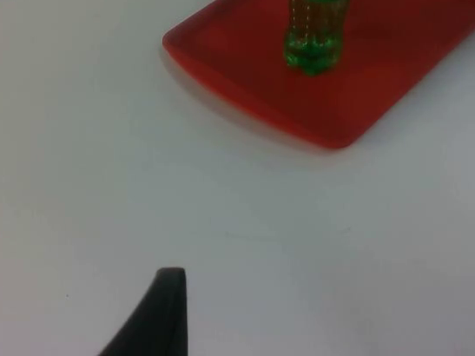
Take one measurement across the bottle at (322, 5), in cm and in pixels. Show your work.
Real size ≈ 5.5 cm
Endpoints: (290, 4), (346, 7)
Size in the image = √((346 − 290)² + (7 − 4)²) = 56 px
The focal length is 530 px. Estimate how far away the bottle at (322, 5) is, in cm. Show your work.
Depth = focal length × real size ÷ size in the image = 530 × 5.5 ÷ 56 = 52.1 cm
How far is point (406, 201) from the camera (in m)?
0.473
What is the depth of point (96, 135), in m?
0.542
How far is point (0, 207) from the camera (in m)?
0.489
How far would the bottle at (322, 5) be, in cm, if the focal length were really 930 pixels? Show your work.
Depth = focal length × real size ÷ size in the image = 930 × 5.5 ÷ 56 = 91.3 cm
